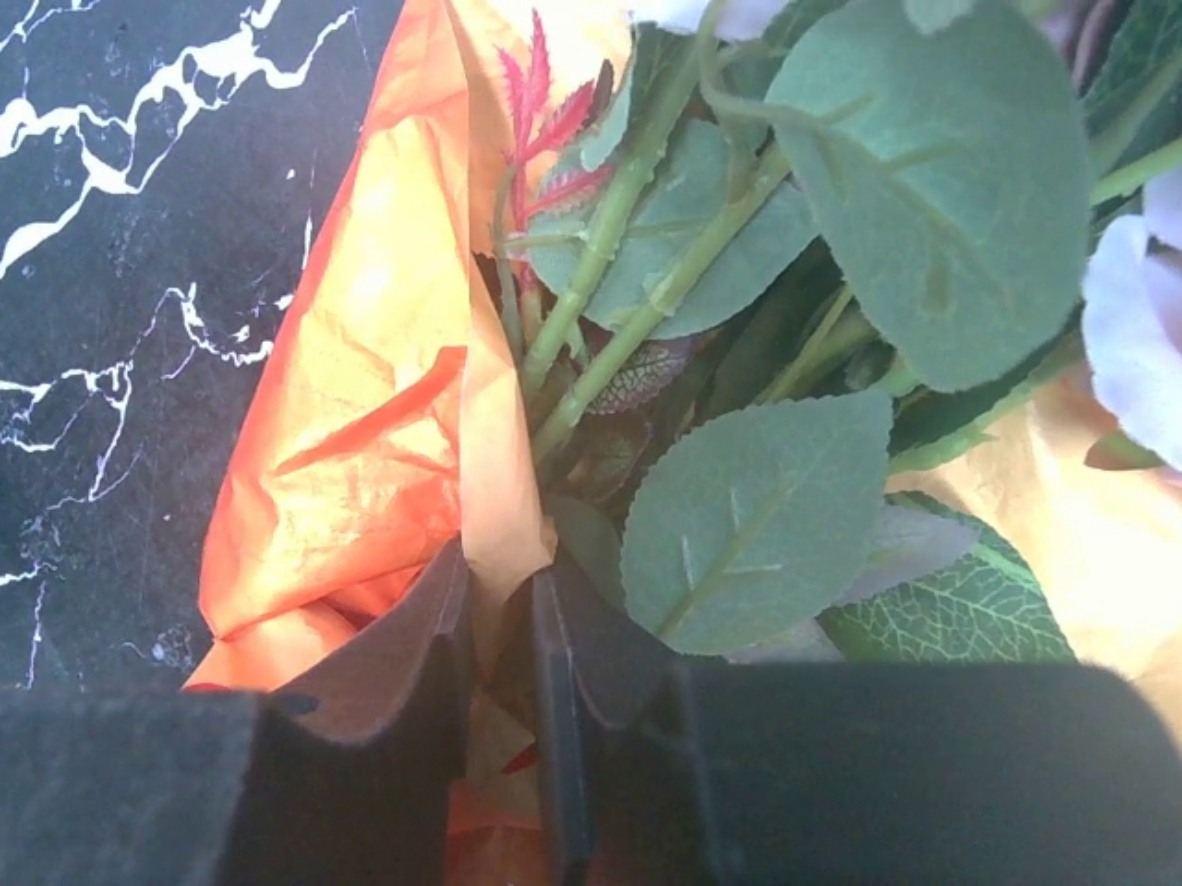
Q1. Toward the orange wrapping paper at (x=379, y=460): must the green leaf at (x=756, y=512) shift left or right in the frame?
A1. left

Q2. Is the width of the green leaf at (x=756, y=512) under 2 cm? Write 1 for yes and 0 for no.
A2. 0

